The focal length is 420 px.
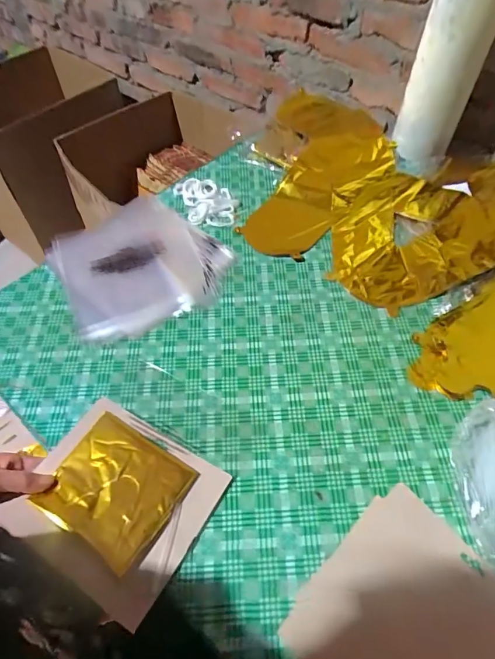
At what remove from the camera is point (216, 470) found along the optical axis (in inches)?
18.17

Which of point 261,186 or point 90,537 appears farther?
point 261,186

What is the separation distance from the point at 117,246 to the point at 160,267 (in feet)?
0.274

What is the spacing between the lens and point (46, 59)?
1.501m

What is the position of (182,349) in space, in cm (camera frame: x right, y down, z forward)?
(-8.7, 2.6, 55.9)

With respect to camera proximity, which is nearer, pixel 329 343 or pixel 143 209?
pixel 329 343

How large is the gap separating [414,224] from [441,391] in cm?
29.1

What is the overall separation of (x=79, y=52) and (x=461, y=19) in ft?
4.171

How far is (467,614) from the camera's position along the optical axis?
40.9cm

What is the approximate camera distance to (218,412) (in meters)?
0.507

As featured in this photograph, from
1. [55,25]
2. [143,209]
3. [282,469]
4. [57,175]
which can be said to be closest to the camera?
[282,469]

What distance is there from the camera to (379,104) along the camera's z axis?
35.51 inches

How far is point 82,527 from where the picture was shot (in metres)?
0.418

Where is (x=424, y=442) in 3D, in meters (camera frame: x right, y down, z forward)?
(0.204, 0.131, 0.482)

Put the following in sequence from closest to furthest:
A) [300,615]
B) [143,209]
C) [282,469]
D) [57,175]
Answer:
[300,615], [282,469], [143,209], [57,175]

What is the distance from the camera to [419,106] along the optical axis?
73.2 centimetres

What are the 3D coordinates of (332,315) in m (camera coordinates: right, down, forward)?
(0.120, -0.020, 0.589)

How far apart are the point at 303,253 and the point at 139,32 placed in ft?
3.318

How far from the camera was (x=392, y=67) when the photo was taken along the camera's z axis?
0.836 m

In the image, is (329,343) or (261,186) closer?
(329,343)

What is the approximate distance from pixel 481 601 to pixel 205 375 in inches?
14.70

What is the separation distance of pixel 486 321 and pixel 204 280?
39.7 cm

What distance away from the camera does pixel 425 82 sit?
2.313ft
